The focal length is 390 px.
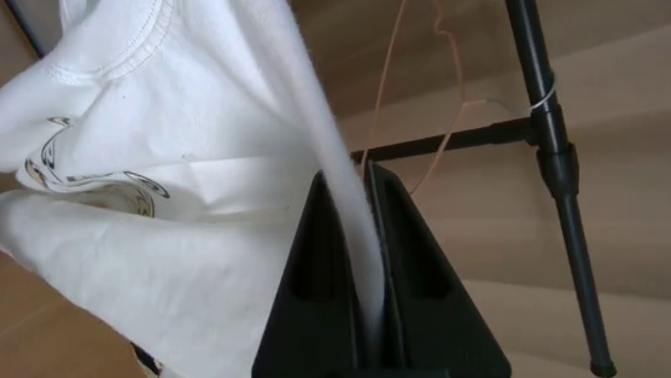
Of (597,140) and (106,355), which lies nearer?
(597,140)

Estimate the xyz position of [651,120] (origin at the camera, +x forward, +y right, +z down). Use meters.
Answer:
(0.471, 0.378, -0.082)

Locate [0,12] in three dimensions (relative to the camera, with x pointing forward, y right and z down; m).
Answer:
(0.965, -0.858, -0.452)

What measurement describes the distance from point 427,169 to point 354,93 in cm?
21.1

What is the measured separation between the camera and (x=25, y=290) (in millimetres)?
950

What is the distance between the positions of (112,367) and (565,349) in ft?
3.710

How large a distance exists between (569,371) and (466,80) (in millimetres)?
590

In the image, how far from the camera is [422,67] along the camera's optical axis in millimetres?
647

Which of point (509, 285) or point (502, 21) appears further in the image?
point (509, 285)

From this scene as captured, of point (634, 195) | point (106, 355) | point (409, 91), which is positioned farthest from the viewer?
point (106, 355)

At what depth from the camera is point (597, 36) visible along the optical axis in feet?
1.557

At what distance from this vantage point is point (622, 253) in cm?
56.3

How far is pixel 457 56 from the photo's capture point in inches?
23.51

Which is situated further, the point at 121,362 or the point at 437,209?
the point at 121,362

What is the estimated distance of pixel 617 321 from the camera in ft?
2.028

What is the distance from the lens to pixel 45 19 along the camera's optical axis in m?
1.029

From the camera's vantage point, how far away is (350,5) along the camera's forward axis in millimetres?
683

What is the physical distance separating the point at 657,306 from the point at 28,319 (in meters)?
1.315

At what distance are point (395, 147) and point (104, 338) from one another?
1.031 m

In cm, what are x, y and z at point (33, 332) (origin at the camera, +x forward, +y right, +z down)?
(95.2, -77.1, 36.6)

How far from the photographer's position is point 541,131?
1.162 feet

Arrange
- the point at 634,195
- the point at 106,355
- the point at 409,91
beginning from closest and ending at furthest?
the point at 634,195, the point at 409,91, the point at 106,355
